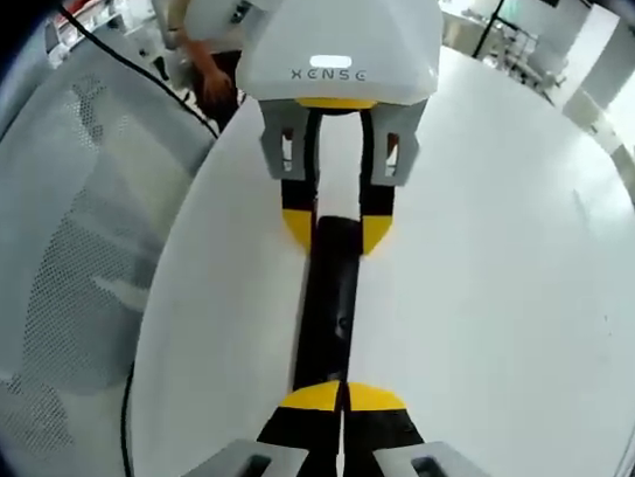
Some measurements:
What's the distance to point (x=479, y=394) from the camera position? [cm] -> Close to 15 cm.
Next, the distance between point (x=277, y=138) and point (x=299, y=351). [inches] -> About 6 in.
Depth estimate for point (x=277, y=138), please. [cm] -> 14 cm.
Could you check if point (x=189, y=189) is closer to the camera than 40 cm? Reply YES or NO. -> YES
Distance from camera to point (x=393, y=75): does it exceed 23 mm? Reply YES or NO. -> YES
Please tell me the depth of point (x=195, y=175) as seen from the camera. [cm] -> 27 cm.
